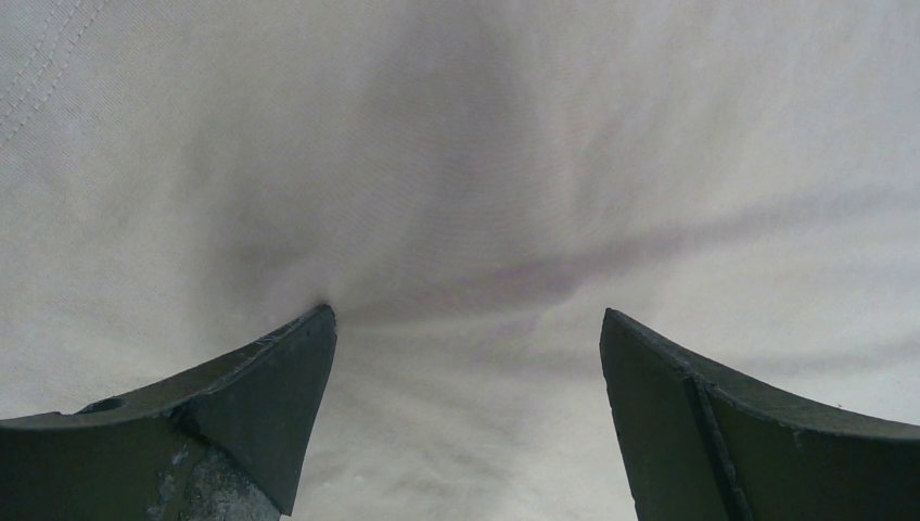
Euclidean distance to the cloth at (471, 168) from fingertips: 1.9 inches
